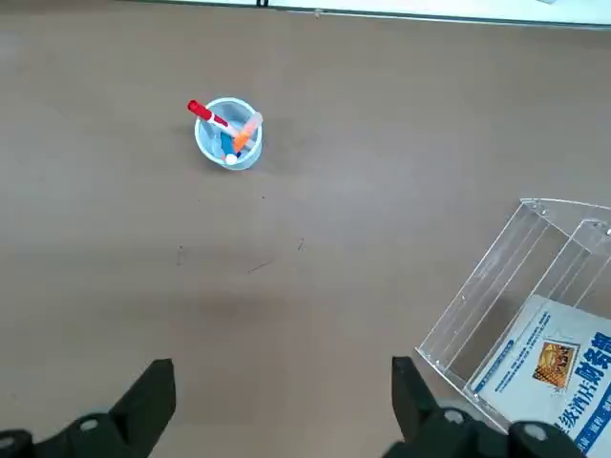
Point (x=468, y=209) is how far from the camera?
24 inches
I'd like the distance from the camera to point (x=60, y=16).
23 inches
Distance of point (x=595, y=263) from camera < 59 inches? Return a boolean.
true
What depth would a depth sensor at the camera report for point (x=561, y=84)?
24 inches
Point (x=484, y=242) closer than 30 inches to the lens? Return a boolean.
true
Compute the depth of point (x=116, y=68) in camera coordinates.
23 inches
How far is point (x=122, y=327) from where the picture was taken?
24 inches
